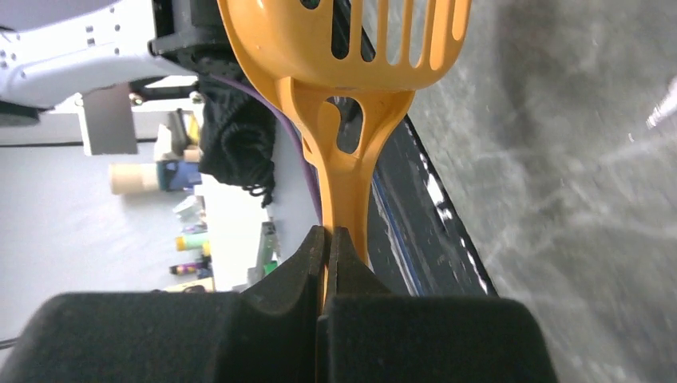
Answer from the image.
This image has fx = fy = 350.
more distant: point column 454, row 218 or point column 152, row 156: point column 152, row 156
point column 200, row 231 range from camera: 2.41 m
depth of point column 12, row 233: 2.27 m
d(point column 152, row 156, point column 67, row 127): 0.59 m
far object point column 21, row 165 vs point column 345, row 120: point column 21, row 165
point column 67, row 127 depth estimate: 2.54 m
est. distance point column 345, row 120 to point column 200, row 231: 2.35 m
